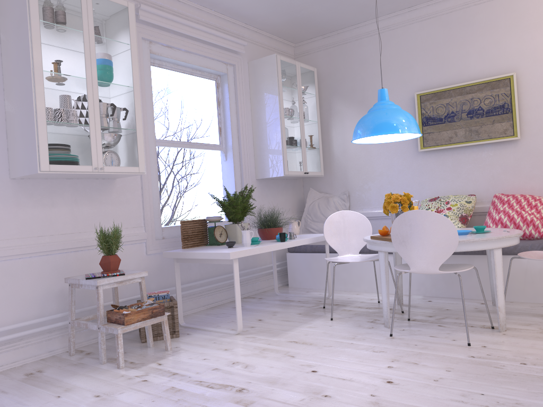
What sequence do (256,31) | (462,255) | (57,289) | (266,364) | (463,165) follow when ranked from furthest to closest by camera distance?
(256,31) > (463,165) > (462,255) > (57,289) > (266,364)

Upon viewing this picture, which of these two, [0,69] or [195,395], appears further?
[0,69]

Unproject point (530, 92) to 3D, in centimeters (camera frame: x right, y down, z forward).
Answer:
(243, -104, 441)

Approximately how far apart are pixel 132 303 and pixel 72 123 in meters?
1.56

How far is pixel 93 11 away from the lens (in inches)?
129

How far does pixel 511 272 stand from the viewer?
389 cm

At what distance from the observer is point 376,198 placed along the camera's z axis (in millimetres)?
5398

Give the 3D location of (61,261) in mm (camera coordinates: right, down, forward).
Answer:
(-1523, 422, 3416)

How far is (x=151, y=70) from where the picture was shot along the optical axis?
436 cm

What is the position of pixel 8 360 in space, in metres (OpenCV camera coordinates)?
(-1.72, 1.02, 3.06)

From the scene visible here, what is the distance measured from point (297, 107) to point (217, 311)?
243cm

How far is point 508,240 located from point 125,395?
255cm

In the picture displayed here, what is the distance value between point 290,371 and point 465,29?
12.8 ft

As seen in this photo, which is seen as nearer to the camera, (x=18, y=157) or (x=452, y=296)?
(x=18, y=157)

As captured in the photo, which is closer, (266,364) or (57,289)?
(266,364)

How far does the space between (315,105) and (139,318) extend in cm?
350

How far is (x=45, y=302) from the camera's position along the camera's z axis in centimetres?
331

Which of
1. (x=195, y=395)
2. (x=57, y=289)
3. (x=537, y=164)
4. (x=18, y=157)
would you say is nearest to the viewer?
(x=195, y=395)

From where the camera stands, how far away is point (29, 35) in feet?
9.63

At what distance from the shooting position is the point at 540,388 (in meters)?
2.19

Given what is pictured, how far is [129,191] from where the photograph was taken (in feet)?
12.8

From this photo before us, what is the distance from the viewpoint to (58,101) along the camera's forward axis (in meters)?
3.05

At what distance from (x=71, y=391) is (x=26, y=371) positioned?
61 centimetres
